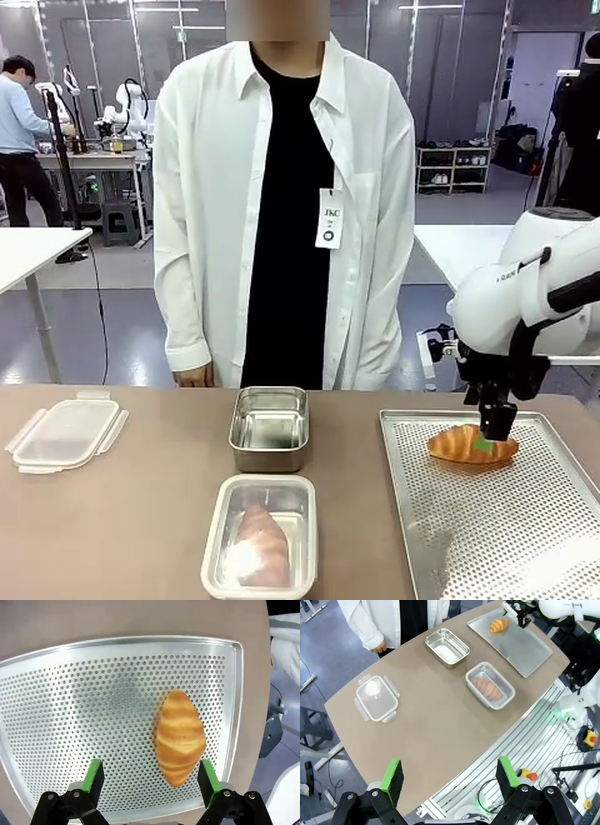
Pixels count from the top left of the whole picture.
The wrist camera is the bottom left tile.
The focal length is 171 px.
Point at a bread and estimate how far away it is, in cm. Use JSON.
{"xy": [179, 736], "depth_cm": 20.3}
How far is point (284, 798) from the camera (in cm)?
42.0
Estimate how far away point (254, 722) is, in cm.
27.5
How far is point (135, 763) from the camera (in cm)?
25.6
